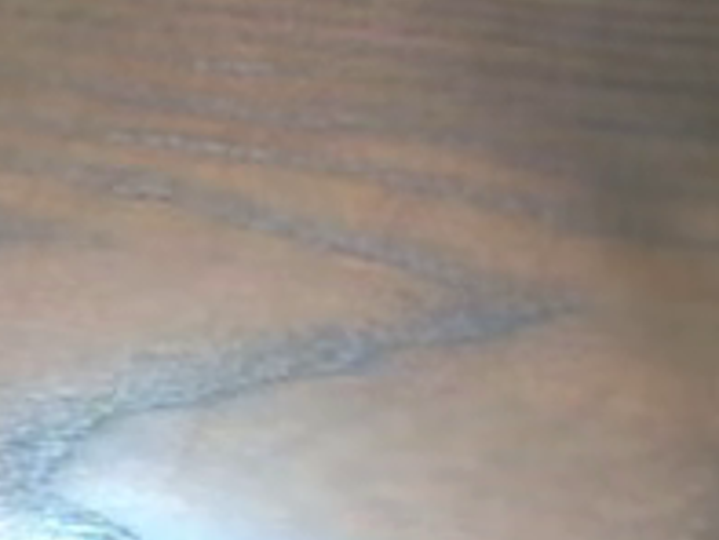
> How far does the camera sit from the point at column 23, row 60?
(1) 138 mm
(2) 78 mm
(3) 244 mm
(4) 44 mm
(3)
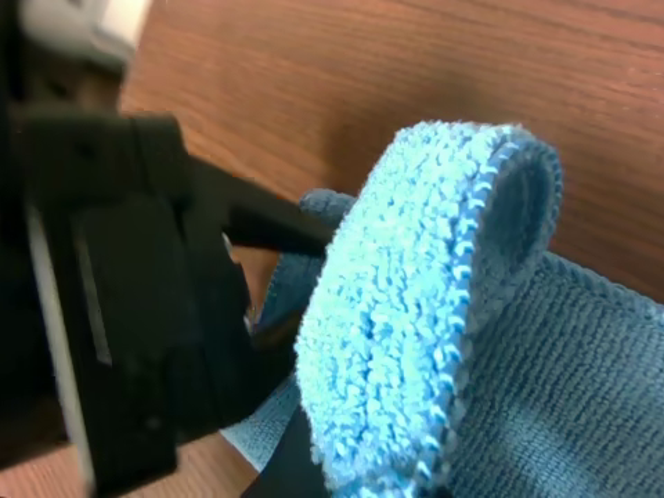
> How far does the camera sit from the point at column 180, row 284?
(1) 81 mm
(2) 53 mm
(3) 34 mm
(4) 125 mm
(1)
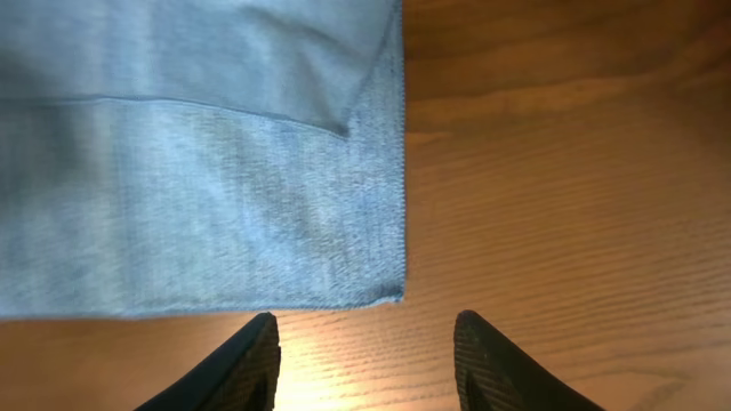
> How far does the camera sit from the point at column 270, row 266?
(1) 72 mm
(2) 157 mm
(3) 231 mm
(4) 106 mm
(3)
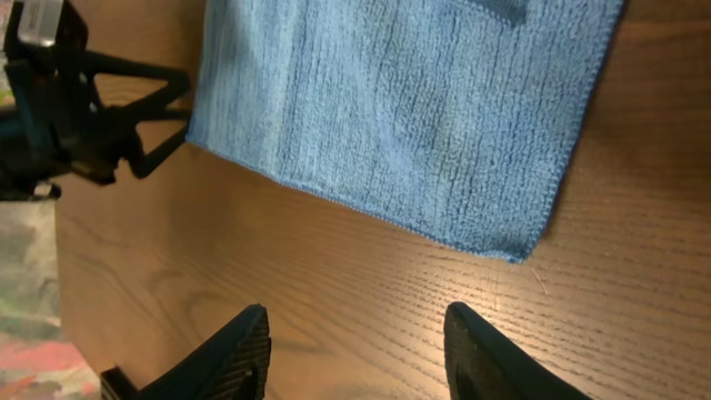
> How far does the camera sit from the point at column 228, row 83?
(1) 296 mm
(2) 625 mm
(1)
